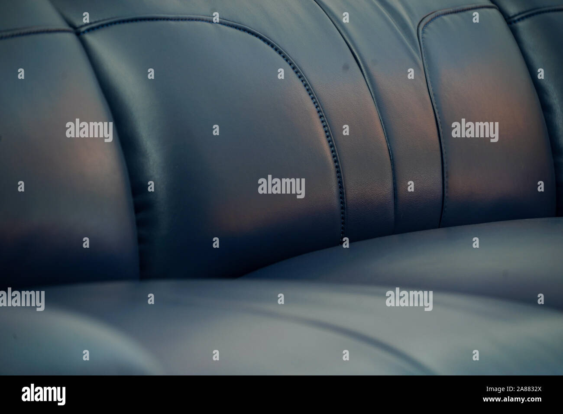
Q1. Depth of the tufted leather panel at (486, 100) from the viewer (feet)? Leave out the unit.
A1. 5.8

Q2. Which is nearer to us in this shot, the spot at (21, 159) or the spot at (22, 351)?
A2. spot at (22, 351)

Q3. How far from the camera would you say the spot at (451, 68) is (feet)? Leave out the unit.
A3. 5.8

